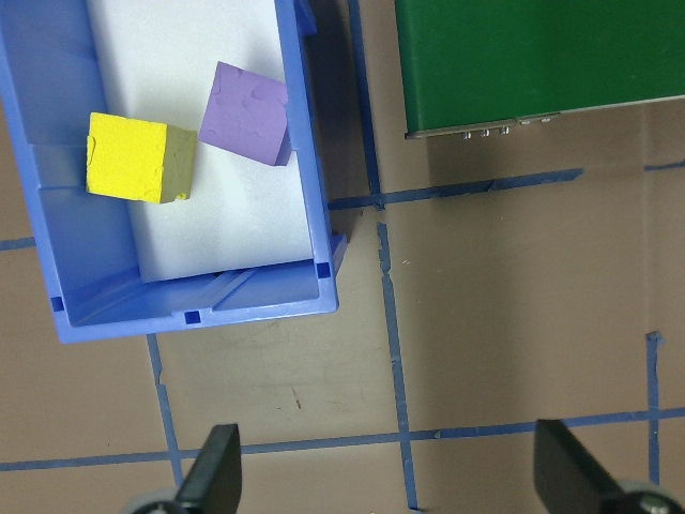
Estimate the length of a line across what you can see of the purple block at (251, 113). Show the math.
Actual size ~ 5.7 cm
Opposite edges: (239, 153), (264, 77)
Size in the image = sqrt((264 - 239)**2 + (153 - 77)**2) = 80 px
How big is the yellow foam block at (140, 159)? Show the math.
Actual size ~ 8.0 cm
Opposite edges: (88, 152), (193, 167)
Size in the image = sqrt((193 - 88)**2 + (167 - 152)**2) = 106 px
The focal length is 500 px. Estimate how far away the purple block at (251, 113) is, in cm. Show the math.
Distance = focal length * actual size / size in the image = 500 * 5.7 / 80 = 35.6 cm
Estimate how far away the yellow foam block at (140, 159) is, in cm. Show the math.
Distance = focal length * actual size / size in the image = 500 * 8.0 / 106 = 37.7 cm
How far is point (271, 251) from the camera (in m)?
0.434
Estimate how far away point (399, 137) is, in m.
0.441
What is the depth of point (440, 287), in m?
0.463
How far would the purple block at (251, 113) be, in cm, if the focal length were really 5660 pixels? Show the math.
Distance = focal length * actual size / size in the image = 5660 * 5.7 / 80 = 403.3 cm
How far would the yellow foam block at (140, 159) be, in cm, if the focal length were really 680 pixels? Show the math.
Distance = focal length * actual size / size in the image = 680 * 8.0 / 106 = 51.3 cm
